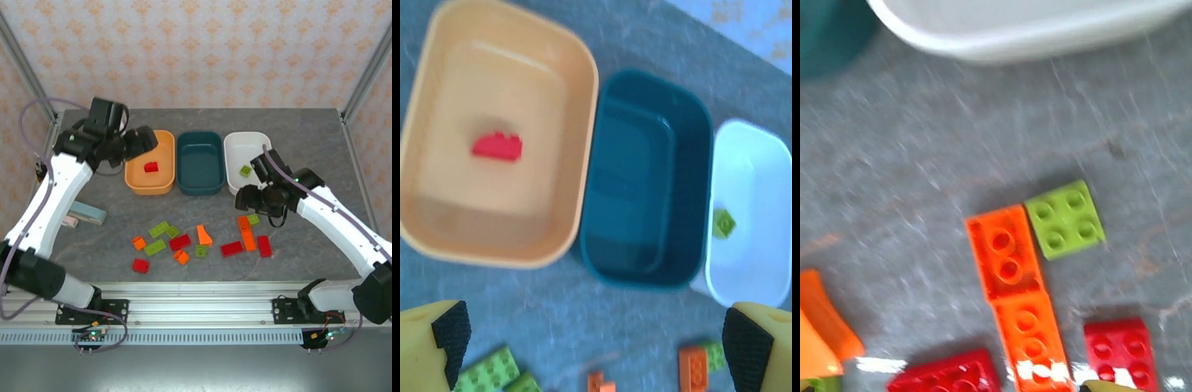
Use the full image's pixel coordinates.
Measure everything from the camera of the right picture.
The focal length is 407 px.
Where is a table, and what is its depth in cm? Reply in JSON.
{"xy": [918, 145], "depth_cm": 24.2}
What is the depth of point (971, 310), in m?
0.248
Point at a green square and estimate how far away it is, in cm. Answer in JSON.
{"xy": [1065, 218], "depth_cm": 20.6}
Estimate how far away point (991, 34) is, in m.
0.159
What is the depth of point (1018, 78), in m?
0.220
